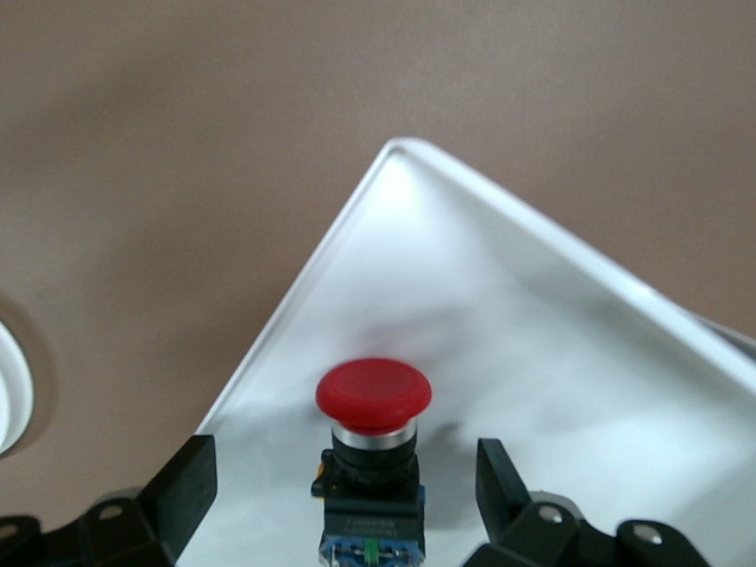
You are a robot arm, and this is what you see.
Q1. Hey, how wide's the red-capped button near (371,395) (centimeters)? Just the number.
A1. 3.9

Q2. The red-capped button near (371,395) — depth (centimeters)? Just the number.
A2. 15.3

